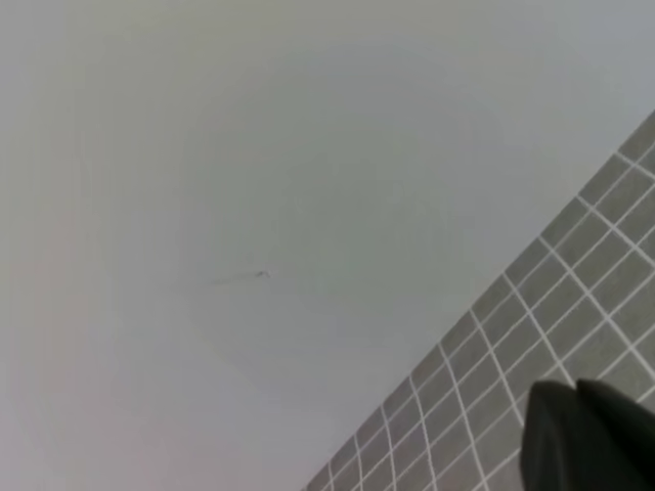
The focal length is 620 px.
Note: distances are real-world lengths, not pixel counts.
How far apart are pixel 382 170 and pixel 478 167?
0.084m

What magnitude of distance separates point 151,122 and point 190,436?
33.4 cm

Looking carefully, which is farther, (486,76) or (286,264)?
(286,264)

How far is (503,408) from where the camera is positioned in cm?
48.2

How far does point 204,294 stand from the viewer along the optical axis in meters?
0.591

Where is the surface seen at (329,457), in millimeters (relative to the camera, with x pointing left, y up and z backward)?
(-14, -213, -684)

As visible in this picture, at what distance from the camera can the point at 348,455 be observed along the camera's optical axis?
0.646 m

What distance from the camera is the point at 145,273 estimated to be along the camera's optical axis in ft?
1.907

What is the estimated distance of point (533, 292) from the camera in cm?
53.2

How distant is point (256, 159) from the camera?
1.760ft

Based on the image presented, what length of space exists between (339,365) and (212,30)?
0.337 meters

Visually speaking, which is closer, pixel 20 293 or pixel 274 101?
pixel 274 101

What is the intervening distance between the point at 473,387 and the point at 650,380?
0.170 m

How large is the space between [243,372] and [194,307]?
3.45 inches

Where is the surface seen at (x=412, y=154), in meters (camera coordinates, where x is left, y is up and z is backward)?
(-0.084, 0.094, -0.539)

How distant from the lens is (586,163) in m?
0.550

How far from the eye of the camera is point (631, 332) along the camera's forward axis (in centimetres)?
41.3

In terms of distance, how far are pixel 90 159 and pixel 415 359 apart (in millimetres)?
361

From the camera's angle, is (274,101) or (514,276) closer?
(274,101)

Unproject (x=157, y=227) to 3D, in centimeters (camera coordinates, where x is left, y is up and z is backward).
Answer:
(14.3, 3.2, -56.2)

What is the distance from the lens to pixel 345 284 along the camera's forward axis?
59.2cm
